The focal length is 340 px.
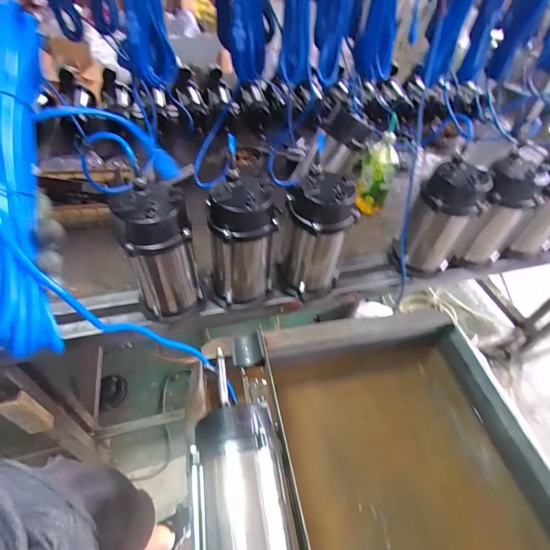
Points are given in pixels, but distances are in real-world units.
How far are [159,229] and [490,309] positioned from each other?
71.90 inches

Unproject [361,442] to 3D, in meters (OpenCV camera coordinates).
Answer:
(0.192, 0.371, 0.750)

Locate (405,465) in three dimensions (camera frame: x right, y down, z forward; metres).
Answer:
(0.276, 0.403, 0.718)

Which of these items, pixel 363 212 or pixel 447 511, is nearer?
pixel 447 511

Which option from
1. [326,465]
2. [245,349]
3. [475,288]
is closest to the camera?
[245,349]

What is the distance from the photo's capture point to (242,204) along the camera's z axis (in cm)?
55.1

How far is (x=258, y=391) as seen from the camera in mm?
618

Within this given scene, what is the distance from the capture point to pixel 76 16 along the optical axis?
0.81 m

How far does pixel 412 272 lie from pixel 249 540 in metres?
0.64

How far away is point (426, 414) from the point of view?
750 mm

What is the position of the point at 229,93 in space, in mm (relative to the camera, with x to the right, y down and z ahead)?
(-177, -715, 1329)

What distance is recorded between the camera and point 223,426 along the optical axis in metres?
0.45

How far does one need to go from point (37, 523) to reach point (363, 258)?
0.74 meters

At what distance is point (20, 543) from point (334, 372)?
618 mm

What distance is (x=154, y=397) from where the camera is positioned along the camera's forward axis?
1415 mm

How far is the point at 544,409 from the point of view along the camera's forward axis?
140.6 centimetres

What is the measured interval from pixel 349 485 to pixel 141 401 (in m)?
0.99

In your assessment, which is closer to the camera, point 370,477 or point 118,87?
point 370,477

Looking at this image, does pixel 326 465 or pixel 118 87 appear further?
pixel 118 87

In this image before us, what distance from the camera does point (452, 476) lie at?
691mm

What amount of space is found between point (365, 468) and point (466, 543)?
0.689ft

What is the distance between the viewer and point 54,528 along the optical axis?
1.162ft

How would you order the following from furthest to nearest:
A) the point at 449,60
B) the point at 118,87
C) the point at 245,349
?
1. the point at 118,87
2. the point at 449,60
3. the point at 245,349
